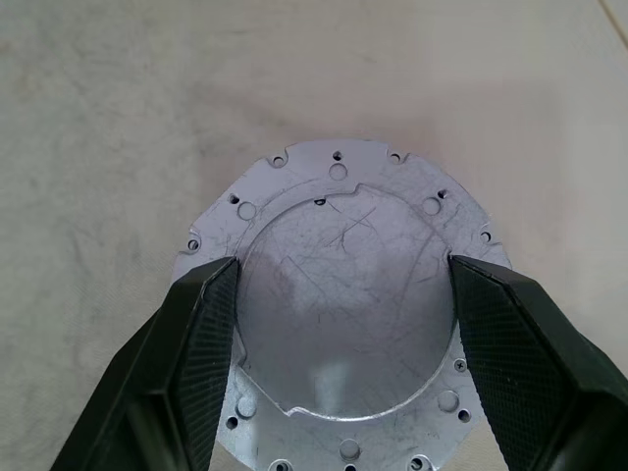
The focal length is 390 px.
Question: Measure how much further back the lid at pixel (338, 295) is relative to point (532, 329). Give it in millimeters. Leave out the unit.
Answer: 33

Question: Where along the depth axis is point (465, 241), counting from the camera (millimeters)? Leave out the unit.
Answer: 104

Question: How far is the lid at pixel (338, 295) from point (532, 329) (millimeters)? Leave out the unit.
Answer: 45

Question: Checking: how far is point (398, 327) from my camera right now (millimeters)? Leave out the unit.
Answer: 96

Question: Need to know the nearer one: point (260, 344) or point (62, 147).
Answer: point (260, 344)

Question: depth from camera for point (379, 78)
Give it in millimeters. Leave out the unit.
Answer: 158

